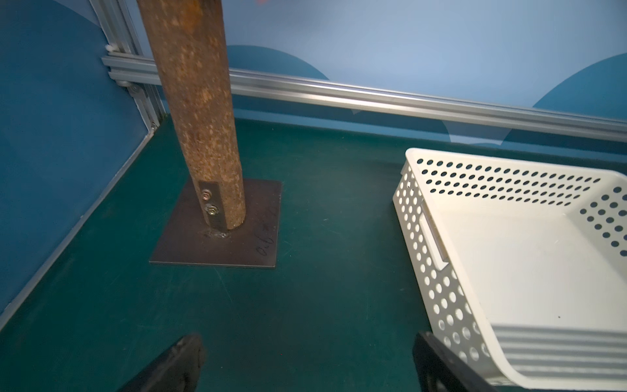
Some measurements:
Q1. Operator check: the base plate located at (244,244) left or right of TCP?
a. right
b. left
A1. b

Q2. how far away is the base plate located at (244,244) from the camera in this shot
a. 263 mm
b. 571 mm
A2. a

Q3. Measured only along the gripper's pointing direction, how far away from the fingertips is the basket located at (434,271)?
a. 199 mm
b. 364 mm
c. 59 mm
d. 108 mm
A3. d

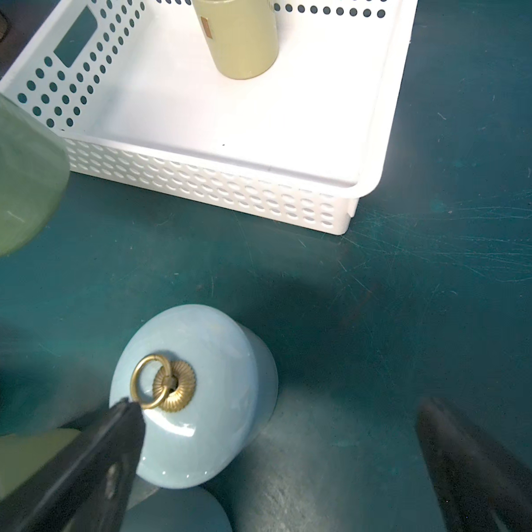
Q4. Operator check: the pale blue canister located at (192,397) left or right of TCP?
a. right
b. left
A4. b

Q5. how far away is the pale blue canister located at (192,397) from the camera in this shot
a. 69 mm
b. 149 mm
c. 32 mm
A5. b

